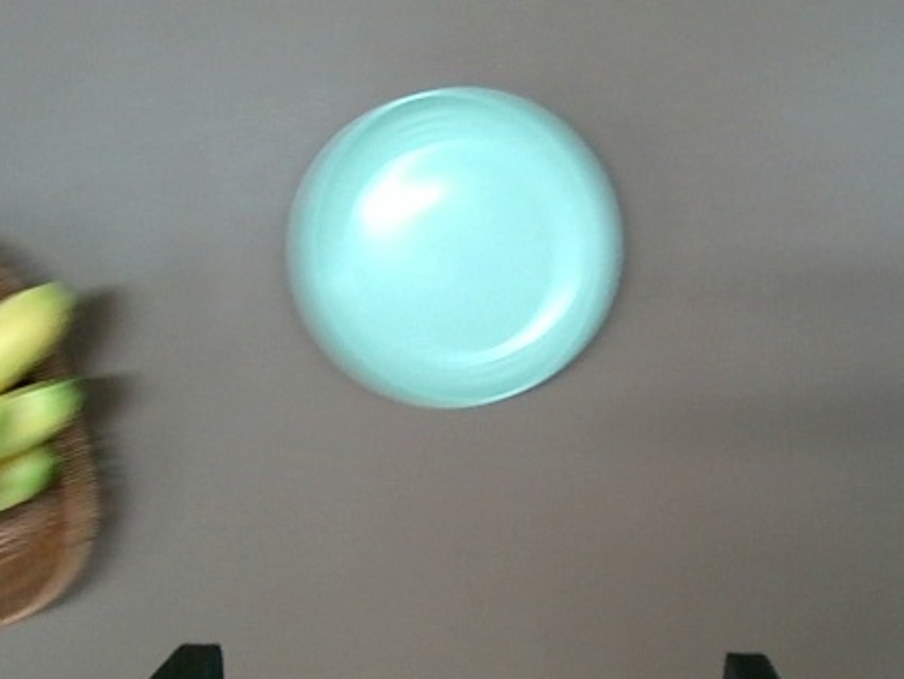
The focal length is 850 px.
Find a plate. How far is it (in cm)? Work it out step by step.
Pixel: (456, 233)
Opposite edges: (296, 301), (614, 195)
Size in the image = sqrt((614 - 296)^2 + (301 - 195)^2) = 335 px
Physical size: about 22.1 cm
Depth = focal length * physical size / size in the image = 850 * 22.1 / 335 = 56.1 cm
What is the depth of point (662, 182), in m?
0.552
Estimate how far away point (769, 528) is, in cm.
60.0
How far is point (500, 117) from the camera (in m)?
0.527
